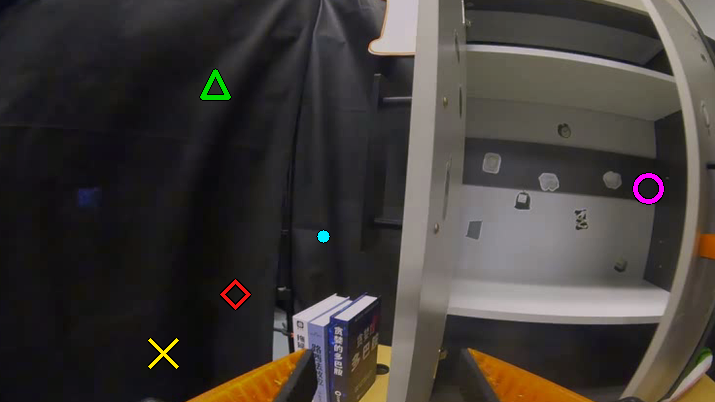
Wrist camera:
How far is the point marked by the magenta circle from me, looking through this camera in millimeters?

Roughly 485 millimetres.

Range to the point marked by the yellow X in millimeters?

About 509 millimetres from the camera.

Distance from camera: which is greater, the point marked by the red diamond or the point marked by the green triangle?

The point marked by the red diamond is the more distant one.

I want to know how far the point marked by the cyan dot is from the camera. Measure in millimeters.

About 812 millimetres from the camera.

